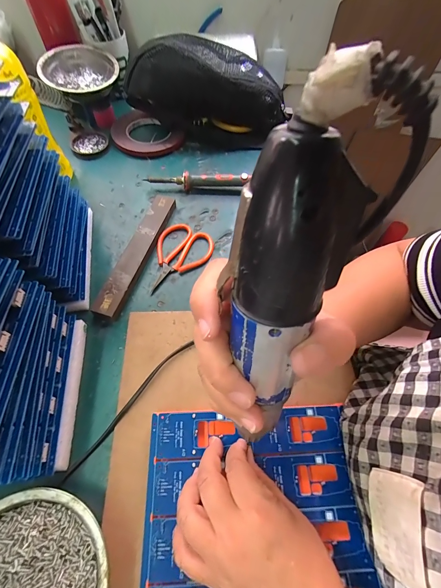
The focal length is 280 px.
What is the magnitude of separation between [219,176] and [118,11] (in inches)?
14.40

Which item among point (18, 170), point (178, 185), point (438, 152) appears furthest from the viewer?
point (438, 152)

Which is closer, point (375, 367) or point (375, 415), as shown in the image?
point (375, 415)

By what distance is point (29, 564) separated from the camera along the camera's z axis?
0.211 metres

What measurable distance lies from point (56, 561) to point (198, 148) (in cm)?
56.0

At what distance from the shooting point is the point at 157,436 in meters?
0.262

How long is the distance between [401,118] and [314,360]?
29.48 inches

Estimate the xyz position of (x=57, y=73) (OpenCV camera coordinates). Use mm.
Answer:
(-282, -381, 479)

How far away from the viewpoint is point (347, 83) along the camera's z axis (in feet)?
0.216

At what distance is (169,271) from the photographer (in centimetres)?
37.6

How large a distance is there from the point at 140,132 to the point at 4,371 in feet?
1.606

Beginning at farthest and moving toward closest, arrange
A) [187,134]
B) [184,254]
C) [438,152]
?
[438,152] > [187,134] > [184,254]

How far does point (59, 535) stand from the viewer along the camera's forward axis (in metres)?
0.220

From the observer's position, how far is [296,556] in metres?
0.178

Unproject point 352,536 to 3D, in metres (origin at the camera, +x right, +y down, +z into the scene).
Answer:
(0.110, 0.203, 0.232)

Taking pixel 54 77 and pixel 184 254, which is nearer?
pixel 184 254

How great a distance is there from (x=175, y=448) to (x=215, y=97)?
51.8 cm

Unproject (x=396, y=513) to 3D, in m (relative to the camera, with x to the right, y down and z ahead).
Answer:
(0.112, 0.140, 0.177)

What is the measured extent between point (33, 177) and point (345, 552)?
0.457m

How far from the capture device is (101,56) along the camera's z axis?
485mm

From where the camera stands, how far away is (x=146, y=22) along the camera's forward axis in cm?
53.9

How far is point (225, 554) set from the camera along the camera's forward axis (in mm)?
184

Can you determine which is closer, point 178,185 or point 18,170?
point 18,170
